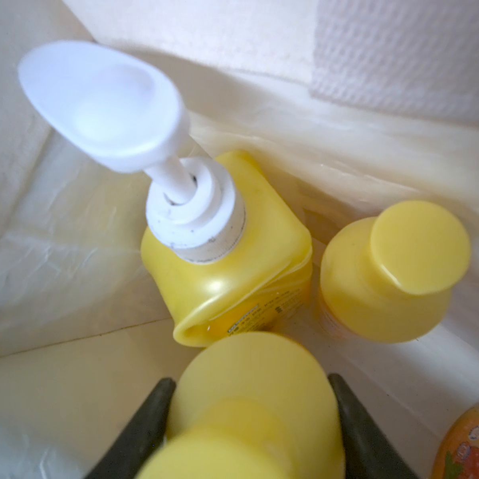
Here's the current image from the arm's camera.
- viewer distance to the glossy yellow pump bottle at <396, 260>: 8.0 centimetres
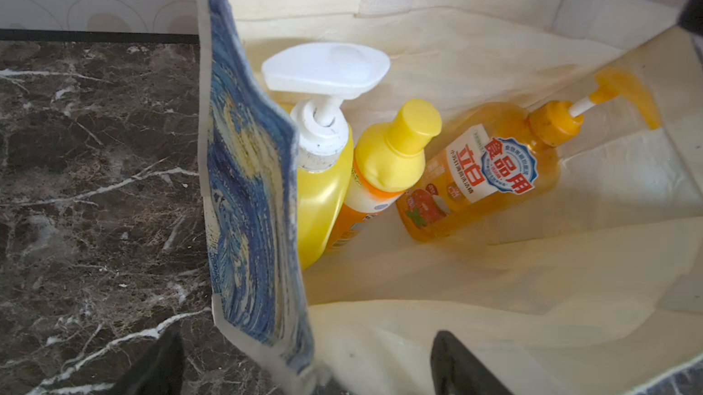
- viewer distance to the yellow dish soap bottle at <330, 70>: 12.3 centimetres
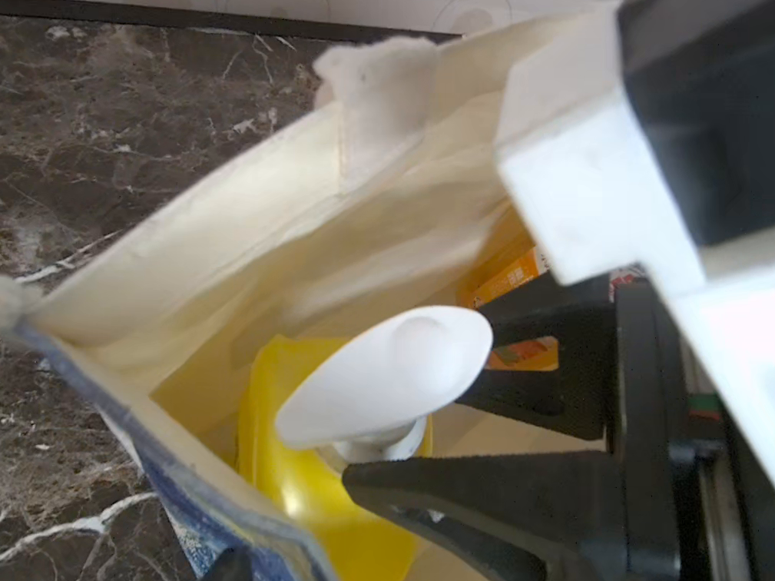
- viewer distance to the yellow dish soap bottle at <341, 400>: 12.9 centimetres
